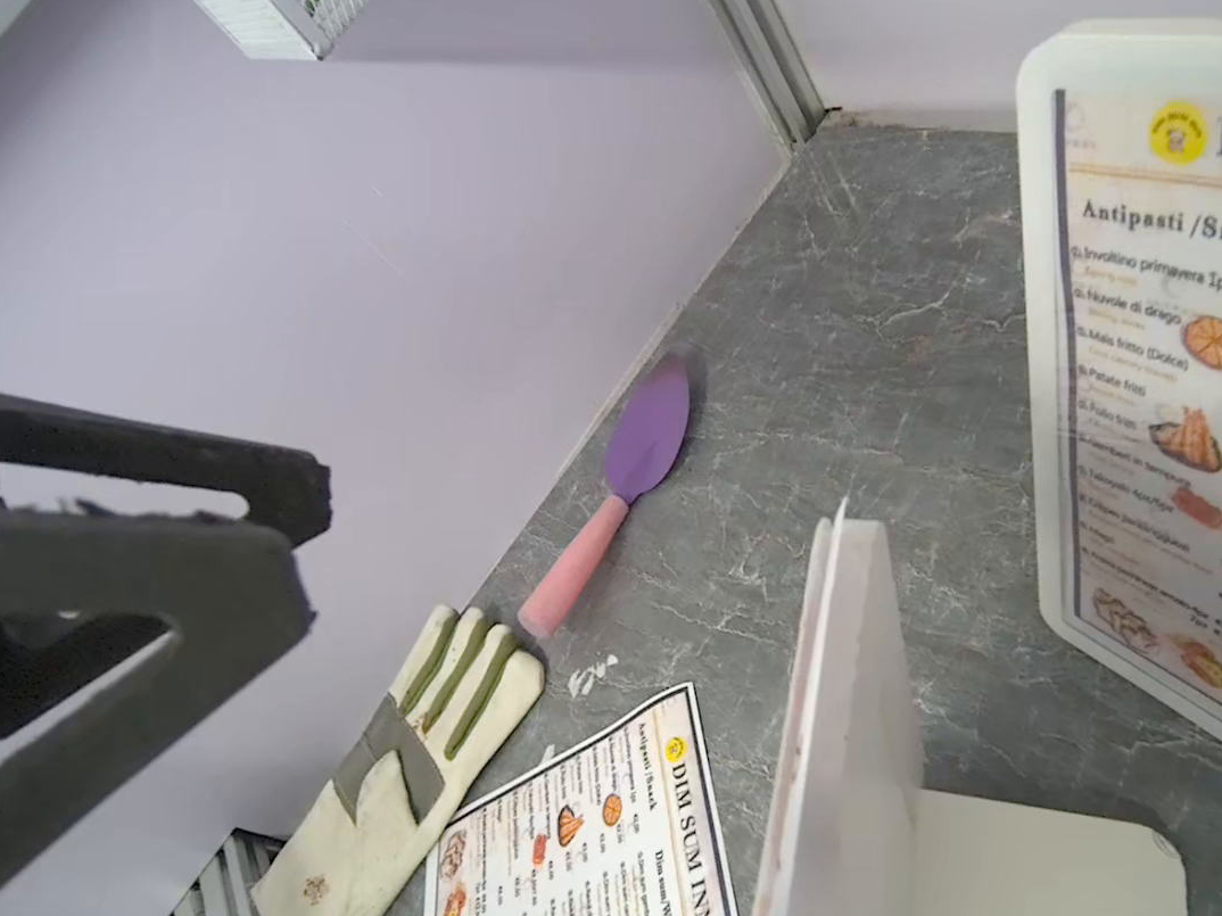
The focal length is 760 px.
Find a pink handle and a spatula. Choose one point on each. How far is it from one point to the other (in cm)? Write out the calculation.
Pink handle: at (563, 583), depth: about 48.4 cm
Spatula: at (654, 417), depth: about 54.2 cm
Offset in the image plane: about 12.0 cm
Depth offset = 54.2 - 48.4 = 5.8 cm
Straight-line distance = sqrt(offset in the image plane^2 + depth offset^2) = sqrt(12.0^2 + 5.8^2) = 13.3 cm
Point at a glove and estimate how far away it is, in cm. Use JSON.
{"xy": [457, 701], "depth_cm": 51.3}
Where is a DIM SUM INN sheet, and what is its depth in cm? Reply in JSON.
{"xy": [586, 852], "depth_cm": 41.2}
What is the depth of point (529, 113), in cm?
53.1
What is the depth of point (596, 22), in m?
0.534
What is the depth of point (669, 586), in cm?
47.0
